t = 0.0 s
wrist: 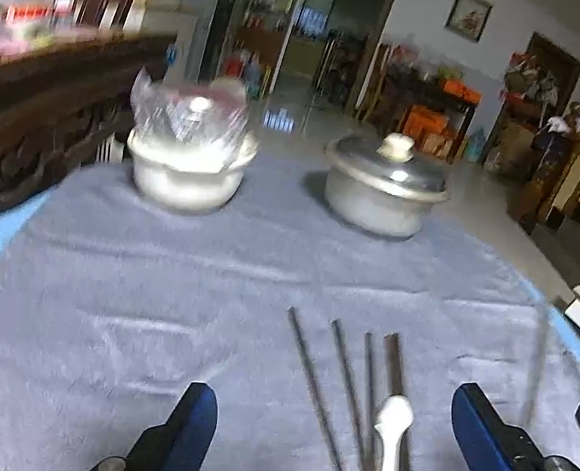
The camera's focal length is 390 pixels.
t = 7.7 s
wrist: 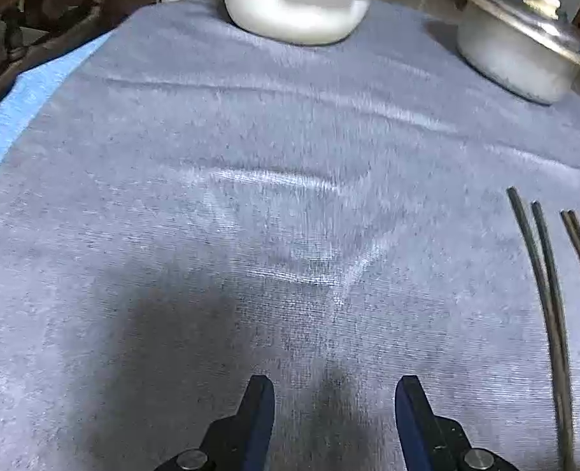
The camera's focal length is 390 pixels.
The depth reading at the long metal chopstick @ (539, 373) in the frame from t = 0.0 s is 16.0 inches.
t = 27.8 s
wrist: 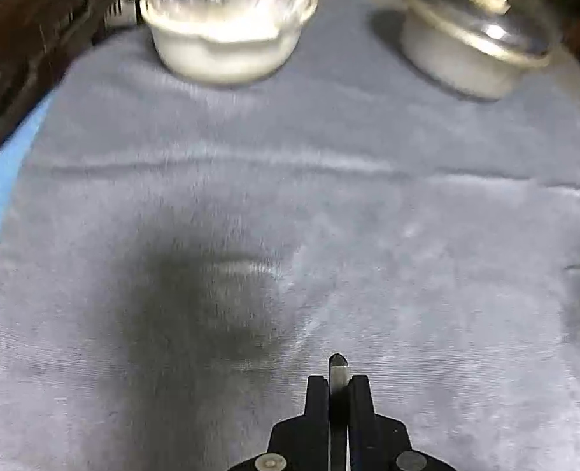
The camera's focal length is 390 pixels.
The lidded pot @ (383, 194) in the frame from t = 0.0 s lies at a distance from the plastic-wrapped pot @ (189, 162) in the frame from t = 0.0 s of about 10.8 inches.
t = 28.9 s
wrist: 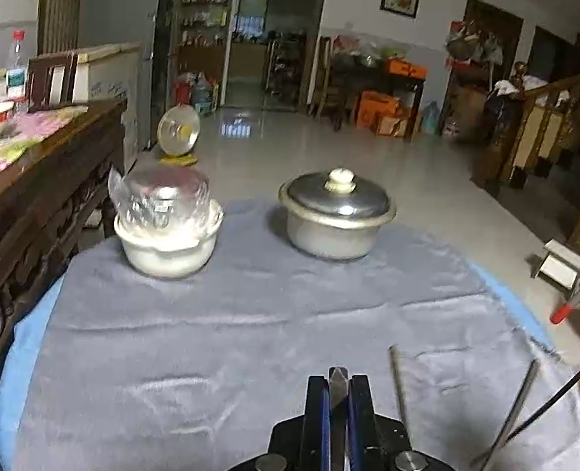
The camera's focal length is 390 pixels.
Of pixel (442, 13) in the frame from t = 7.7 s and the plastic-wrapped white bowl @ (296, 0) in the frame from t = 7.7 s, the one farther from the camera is pixel (442, 13) in the frame from t = 7.7 s.
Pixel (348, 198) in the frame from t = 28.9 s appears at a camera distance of 27.1 inches.
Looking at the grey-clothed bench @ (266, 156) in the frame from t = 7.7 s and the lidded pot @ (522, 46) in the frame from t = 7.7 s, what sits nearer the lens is the grey-clothed bench.
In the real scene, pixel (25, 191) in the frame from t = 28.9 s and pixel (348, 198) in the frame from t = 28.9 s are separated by 21.2 inches, point to point.
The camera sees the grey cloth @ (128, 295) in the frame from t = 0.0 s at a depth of 14.2 inches.
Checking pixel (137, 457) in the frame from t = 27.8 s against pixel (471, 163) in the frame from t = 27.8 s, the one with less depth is pixel (137, 457) in the frame from t = 27.8 s.
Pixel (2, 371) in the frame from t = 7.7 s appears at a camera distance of 5.6 inches.
